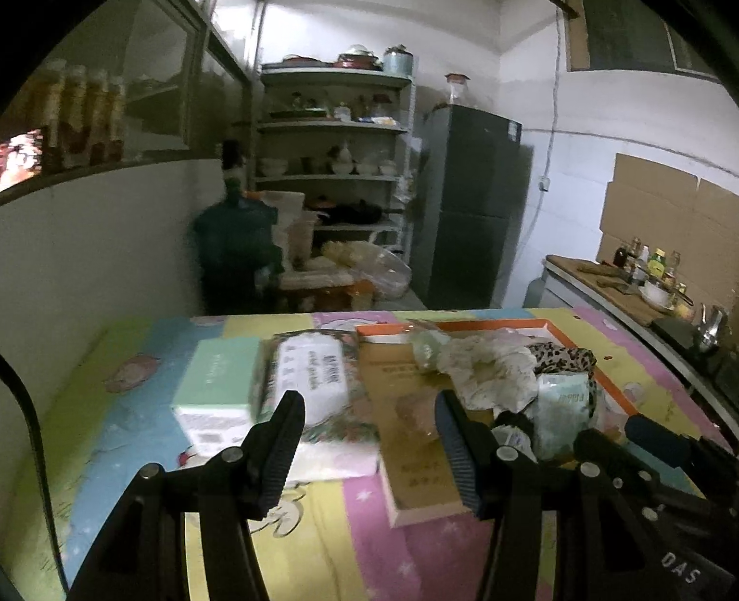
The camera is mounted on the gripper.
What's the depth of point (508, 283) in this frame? 221.4 cm
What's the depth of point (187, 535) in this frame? 13.1 cm
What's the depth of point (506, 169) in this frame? 172.2 cm
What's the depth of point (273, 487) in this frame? 7.2 cm
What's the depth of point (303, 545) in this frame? 14.6 cm
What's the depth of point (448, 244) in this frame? 192.5 cm
